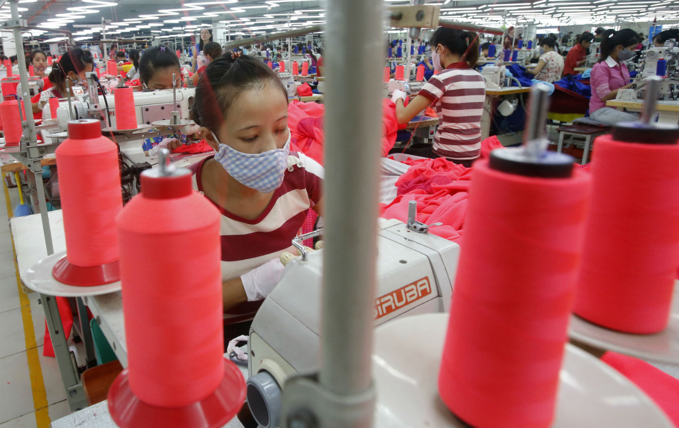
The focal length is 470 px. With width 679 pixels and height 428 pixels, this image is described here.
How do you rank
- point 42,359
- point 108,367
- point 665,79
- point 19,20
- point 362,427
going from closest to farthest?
1. point 362,427
2. point 108,367
3. point 19,20
4. point 42,359
5. point 665,79

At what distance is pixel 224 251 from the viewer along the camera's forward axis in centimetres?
149

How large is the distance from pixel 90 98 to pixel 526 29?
492 inches

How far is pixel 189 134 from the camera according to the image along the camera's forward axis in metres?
2.77

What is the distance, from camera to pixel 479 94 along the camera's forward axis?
10.6 ft

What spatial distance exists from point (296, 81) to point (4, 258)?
4394 millimetres

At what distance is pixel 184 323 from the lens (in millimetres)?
494

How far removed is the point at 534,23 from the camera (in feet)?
40.2

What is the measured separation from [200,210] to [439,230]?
49.1 inches

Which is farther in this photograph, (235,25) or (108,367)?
(235,25)

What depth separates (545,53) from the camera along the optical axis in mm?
7359

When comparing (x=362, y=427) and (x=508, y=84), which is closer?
(x=362, y=427)

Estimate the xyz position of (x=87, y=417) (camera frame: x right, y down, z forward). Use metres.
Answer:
(-0.51, 0.41, 0.94)

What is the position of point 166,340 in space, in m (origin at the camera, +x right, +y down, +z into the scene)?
(-0.18, 0.13, 0.50)

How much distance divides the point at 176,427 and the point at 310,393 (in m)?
0.25

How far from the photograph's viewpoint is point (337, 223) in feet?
1.00

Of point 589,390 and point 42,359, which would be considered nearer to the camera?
point 589,390

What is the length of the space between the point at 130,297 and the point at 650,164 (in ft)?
1.86

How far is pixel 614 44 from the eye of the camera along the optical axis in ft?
17.0

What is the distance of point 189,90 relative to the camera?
314 centimetres

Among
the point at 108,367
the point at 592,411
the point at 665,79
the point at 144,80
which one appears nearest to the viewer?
the point at 592,411

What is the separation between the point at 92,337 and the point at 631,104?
5.06 meters

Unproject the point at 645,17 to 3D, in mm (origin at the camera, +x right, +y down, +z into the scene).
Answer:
(12813, -8226, 19484)
